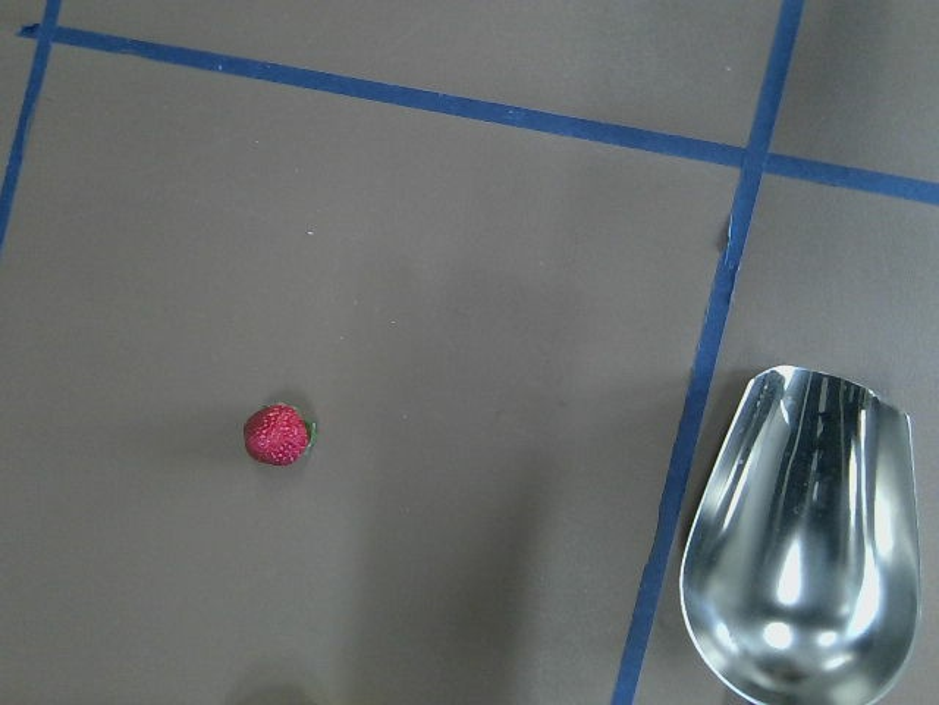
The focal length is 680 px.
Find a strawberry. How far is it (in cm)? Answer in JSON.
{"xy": [279, 434], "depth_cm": 34.1}
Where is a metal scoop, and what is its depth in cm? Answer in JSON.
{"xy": [800, 566], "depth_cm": 30.7}
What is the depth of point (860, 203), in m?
0.324
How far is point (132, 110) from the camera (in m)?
0.384
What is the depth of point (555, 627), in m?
0.341
